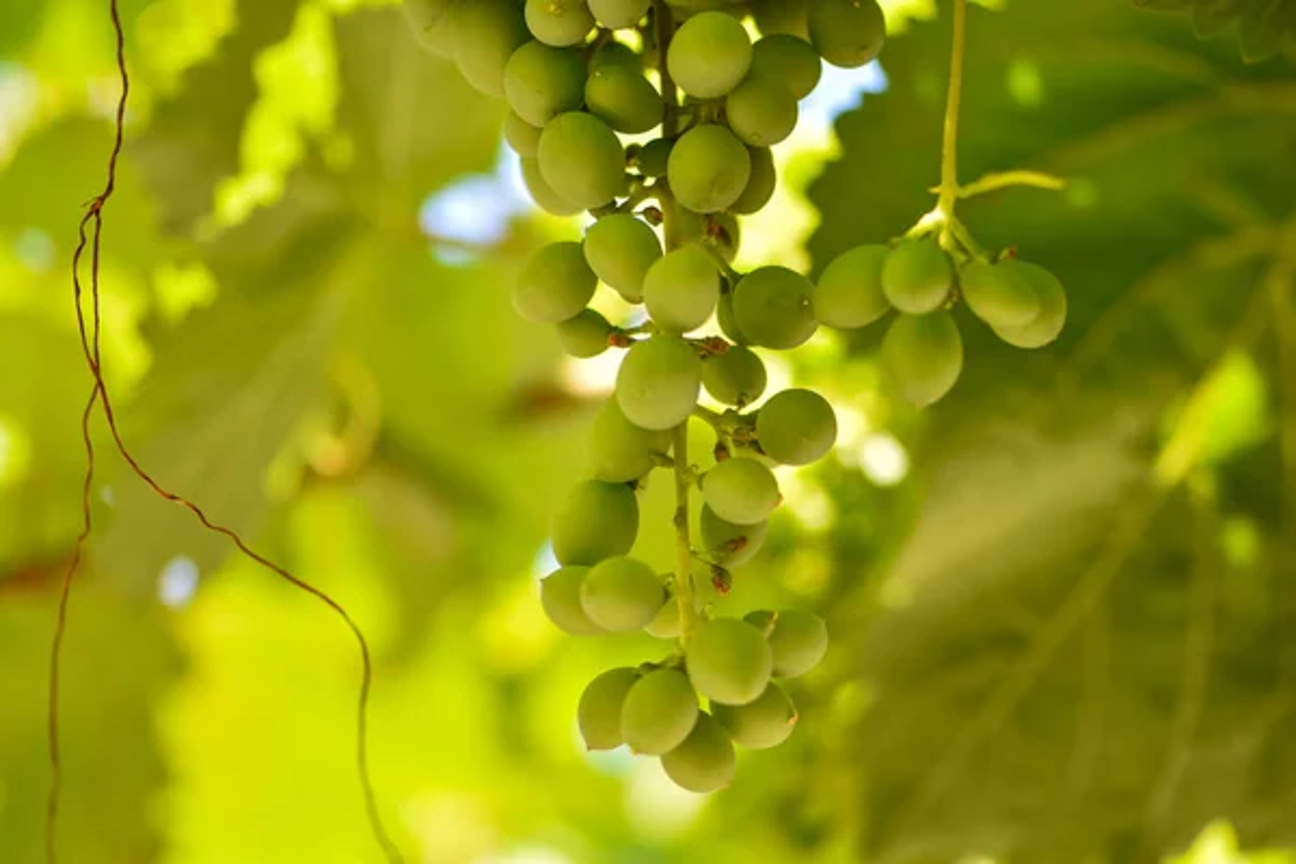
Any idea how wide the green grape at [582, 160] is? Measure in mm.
about 16 mm
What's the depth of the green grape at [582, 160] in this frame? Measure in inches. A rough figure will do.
about 15 in
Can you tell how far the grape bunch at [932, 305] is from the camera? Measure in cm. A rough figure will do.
about 36 cm
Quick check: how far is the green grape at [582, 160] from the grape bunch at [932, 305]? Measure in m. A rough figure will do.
about 0.06 m
